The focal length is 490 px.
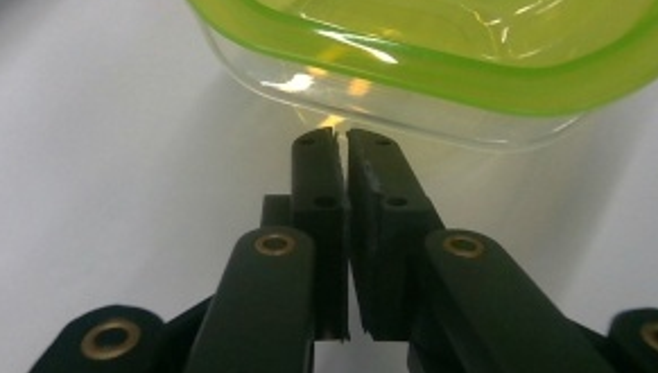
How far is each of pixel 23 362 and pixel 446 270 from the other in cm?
10.1

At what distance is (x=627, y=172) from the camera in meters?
0.140

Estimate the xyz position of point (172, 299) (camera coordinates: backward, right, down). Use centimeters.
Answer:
(-11.9, -3.8, 2.8)

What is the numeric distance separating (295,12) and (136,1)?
0.166 feet

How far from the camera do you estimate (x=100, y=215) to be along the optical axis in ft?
0.413

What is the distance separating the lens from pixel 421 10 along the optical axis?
0.492 ft

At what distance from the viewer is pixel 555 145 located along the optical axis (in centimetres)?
14.1

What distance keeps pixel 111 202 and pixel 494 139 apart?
104mm

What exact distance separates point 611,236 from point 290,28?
10.0 centimetres

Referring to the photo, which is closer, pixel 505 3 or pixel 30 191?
pixel 30 191

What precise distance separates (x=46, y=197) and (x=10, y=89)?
0.038 meters

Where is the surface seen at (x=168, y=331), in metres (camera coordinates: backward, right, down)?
(-0.062, -0.021, 0.019)

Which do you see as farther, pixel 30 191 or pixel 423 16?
pixel 423 16

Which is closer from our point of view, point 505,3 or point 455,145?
point 455,145

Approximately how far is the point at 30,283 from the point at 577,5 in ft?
0.575

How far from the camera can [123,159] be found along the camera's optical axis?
0.132m

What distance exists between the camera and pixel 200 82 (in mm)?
142

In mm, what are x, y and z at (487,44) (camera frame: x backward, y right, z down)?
(-146, 46, -42)

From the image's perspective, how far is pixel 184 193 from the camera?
13.0cm

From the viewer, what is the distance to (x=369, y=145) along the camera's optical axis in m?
0.110

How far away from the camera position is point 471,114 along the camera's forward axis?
0.132 meters
